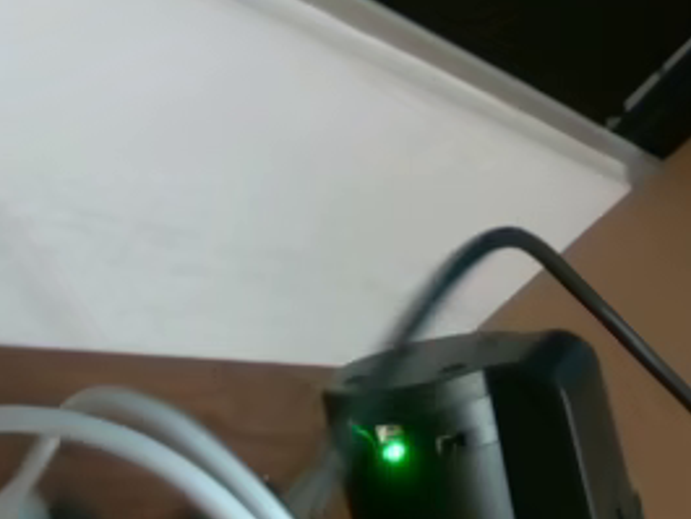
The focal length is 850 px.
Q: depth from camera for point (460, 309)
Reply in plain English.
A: I'd say 1.021 m.
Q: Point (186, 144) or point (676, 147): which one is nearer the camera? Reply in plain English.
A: It's point (186, 144).
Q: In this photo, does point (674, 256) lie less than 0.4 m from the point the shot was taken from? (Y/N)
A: N
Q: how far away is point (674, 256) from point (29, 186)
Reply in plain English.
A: It comes to 0.672 m.
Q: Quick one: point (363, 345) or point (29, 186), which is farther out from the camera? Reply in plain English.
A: Point (363, 345) is further away.
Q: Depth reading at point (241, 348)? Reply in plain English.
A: About 0.870 m.
